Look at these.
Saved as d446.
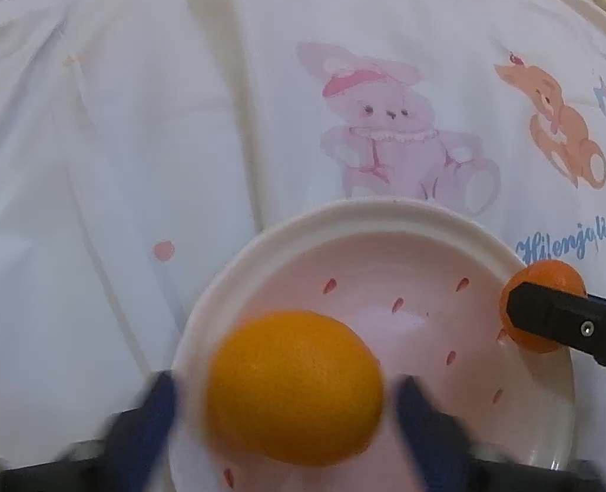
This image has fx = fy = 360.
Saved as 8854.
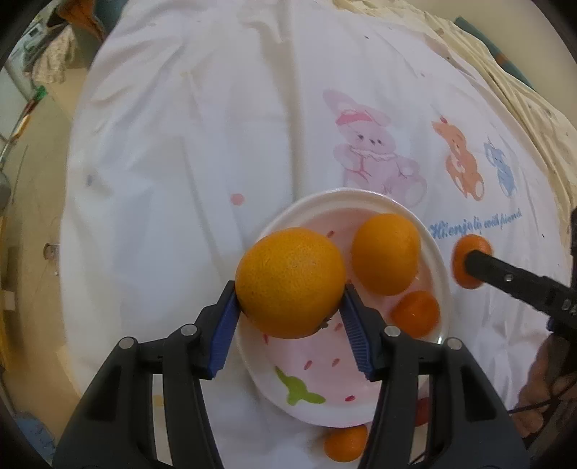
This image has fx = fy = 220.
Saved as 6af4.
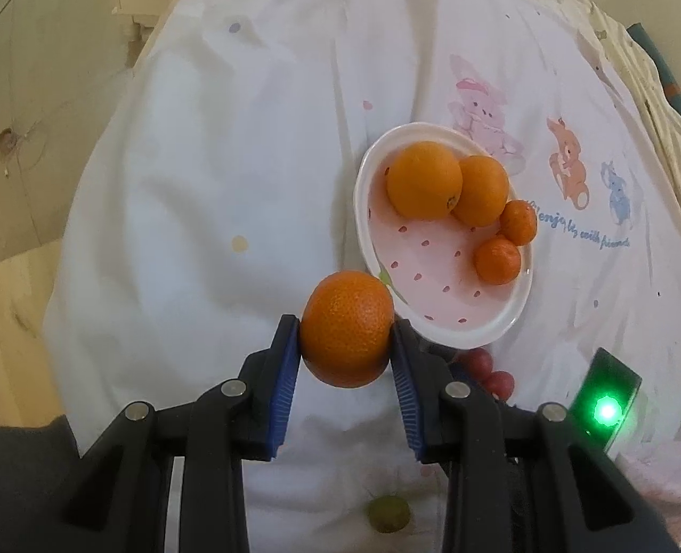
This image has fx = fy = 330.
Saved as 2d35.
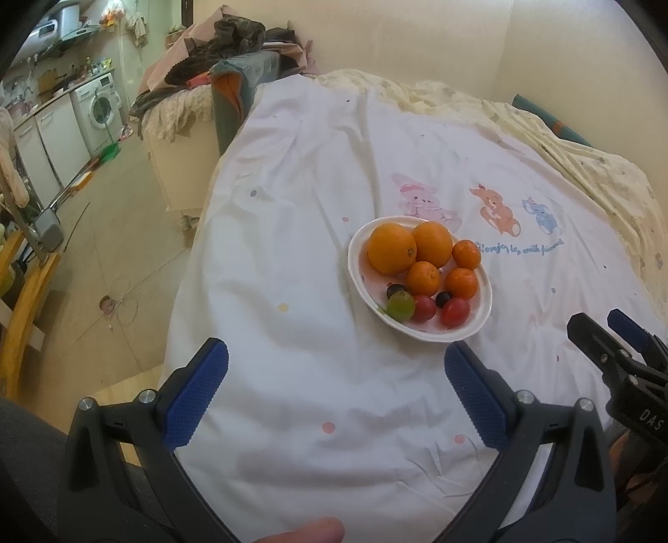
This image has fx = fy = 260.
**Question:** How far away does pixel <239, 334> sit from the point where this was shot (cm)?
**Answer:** 22.3

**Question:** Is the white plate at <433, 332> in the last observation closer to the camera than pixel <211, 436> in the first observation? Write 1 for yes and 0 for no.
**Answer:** 0

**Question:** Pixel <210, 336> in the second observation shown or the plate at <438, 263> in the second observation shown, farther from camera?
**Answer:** plate at <438, 263> in the second observation shown

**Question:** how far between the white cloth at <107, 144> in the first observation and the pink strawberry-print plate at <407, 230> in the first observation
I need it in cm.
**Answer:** 16.7

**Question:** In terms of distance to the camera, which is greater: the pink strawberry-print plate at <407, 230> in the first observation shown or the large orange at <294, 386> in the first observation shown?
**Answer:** pink strawberry-print plate

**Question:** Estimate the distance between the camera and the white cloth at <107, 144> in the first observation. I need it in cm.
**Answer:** 17.7

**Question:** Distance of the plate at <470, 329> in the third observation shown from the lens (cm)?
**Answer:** 25.3

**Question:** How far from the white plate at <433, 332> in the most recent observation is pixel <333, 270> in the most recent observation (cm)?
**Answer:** 13.3

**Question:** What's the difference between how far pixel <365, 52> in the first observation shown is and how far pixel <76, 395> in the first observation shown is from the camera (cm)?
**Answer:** 12.1

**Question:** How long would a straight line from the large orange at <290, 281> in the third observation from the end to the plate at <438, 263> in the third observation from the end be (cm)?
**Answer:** 17.0

